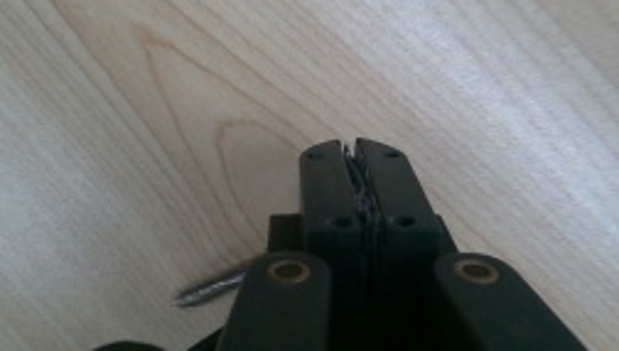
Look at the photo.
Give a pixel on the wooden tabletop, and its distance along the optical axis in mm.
<521, 45>, 129mm
